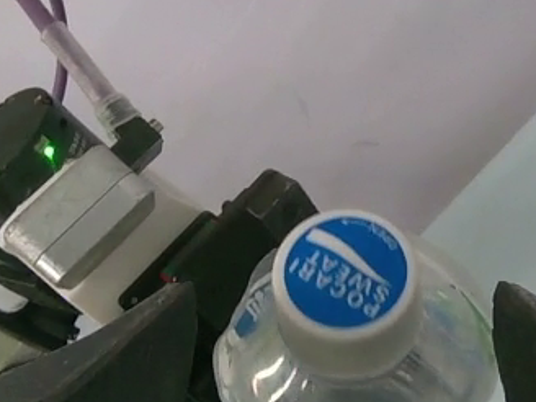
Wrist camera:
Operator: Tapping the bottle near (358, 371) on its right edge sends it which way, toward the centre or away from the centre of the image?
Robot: toward the centre
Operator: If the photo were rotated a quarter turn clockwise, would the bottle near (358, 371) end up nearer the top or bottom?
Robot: bottom
